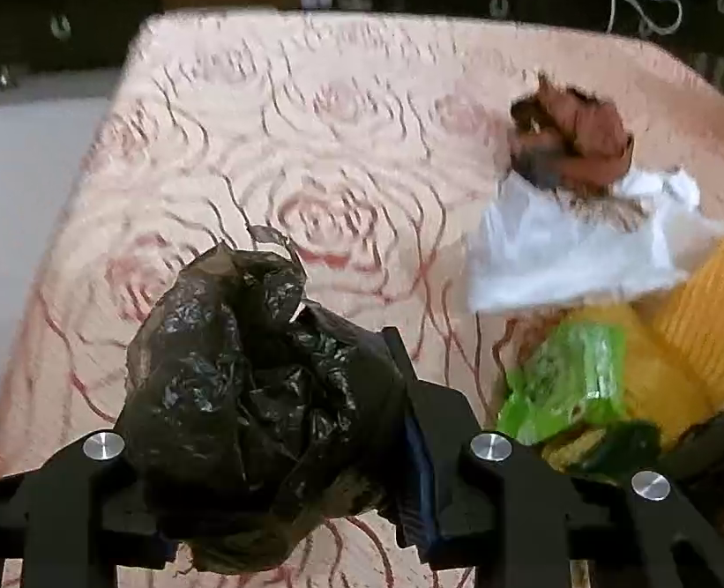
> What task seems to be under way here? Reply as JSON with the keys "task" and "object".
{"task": "picking up and moving an item", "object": "crumpled black plastic bag"}
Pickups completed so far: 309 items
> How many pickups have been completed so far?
So far, 309 items have been picked up.
> closer one? the rose-patterned table at (x=293, y=122) / the point at (x=151, y=459)
The point at (x=151, y=459).
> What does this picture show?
A black gripper holds a crumpled dark plastic bag over a pinkish rose-patterned surface, with assorted wrappers, plastic and yellow items gathered on the right.
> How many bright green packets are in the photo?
There is one bright green packet.
